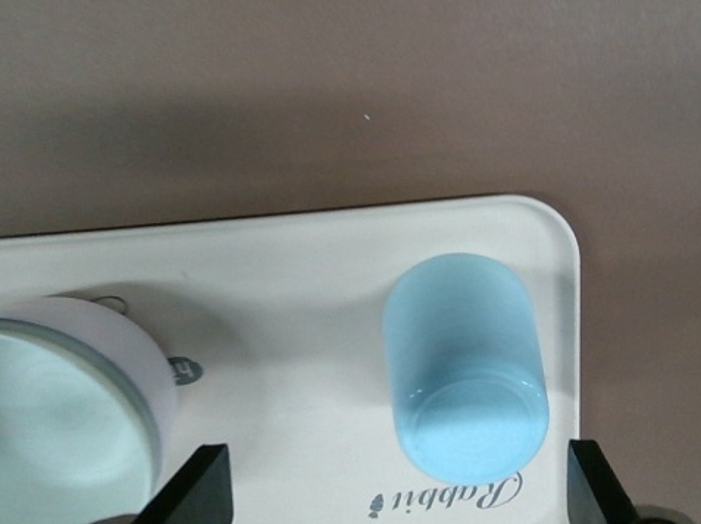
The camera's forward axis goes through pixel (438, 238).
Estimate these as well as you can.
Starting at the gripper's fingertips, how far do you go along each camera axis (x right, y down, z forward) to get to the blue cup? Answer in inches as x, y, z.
[0.7, -1.0, 1.8]
